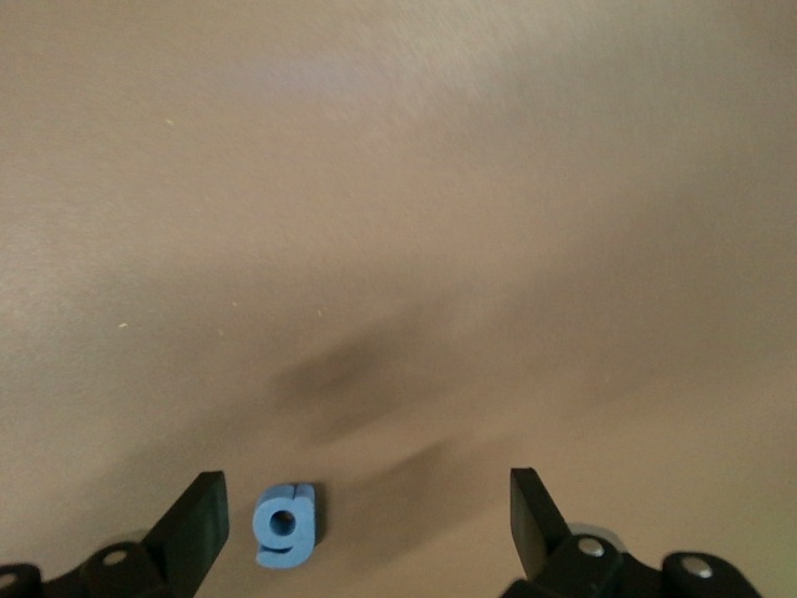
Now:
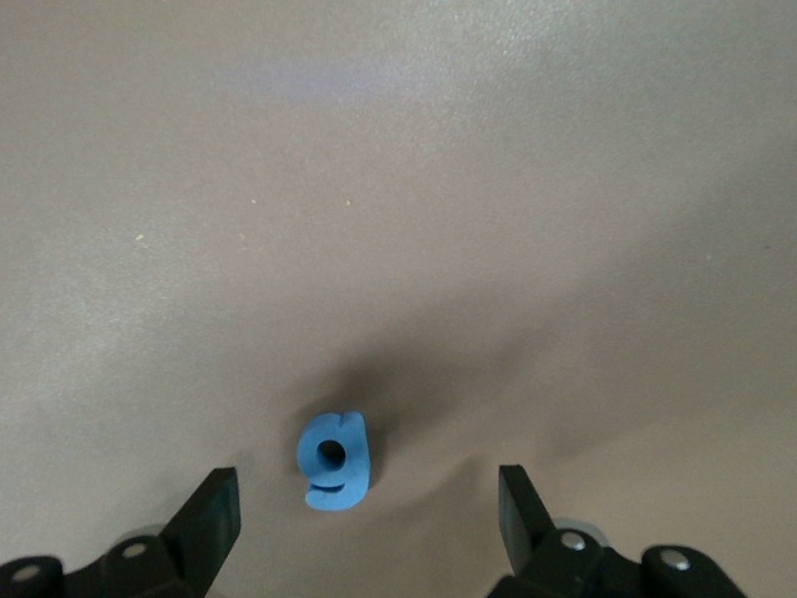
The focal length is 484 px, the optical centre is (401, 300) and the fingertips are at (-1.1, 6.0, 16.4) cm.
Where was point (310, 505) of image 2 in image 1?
[261, 563]
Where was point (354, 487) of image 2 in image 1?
[301, 549]
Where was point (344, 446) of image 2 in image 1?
[295, 515]
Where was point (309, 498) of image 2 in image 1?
[260, 558]
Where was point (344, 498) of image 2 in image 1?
[292, 558]
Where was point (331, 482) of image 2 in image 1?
[281, 545]
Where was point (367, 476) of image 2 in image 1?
[313, 541]
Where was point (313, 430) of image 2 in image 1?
[269, 501]
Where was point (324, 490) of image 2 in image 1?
[274, 551]
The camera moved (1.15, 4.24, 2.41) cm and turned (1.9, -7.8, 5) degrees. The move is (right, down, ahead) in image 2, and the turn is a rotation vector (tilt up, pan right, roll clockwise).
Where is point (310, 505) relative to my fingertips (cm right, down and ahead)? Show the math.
Same point in image 1: (261, 563)
Lens distortion: small
Corrected for the turn = (261, 563) rotated by (-1.9, 7.8, -5) degrees = (352, 585)
Disparity in y = 585 − 505 = 80 px
Pixels from centre = 585 − 300 = 285 px
Depth = (focal length × move down − pixels from centre × move ahead) ÷ disparity = (484 × 4.24 − 285 × 2.41) ÷ 80 = (2052.16 − 686.85) ÷ 80 = 1365.31 ÷ 80 = 17.1 cm
Right of the camera = (x − centre x) × depth ÷ focal length = (310 − 401) × 17.1 ÷ 484 = -3.2 cm
Down from the camera = (y − centre y) × depth ÷ focal length = (505 − 300) × 17.1 ÷ 484 = 7.2 cm
From the fingertips = (right, down, depth) − fingertips = (-3.2, 7.2, 17.1) − (-1.1, 6.0, 16.4) = (-2.1, 1.2, 0.7) cm
Between the fingers? maybe
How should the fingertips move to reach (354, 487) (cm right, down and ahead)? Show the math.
Same point in image 1: (301, 549)
Lens distortion: small
Corrected for the turn = (301, 549) rotated by (-1.9, 7.8, -5) degrees = (390, 571)
Disparity in y = 571 − 487 = 84 px
Pixels from centre = 571 − 300 = 271 px
Depth = (focal length × move down − pixels from centre × move ahead) ÷ disparity = (484 × 4.24 − 271 × 2.41) ÷ 84 = (2052.16 − 653.11) ÷ 84 = 1399.05 ÷ 84 = 16.7 cm
Right of the camera = (x − centre x) × depth ÷ focal length = (354 − 401) × 16.7 ÷ 484 = -1.6 cm
Down from the camera = (y − centre y) × depth ÷ focal length = (487 − 300) × 16.7 ÷ 484 = 6.5 cm
From the fingertips = (right, down, depth) − fingertips = (-1.6, 6.5, 16.7) − (-1.1, 6.0, 16.4) = (-0.5, 0.5, 0.3) cm
Between the fingers? yes
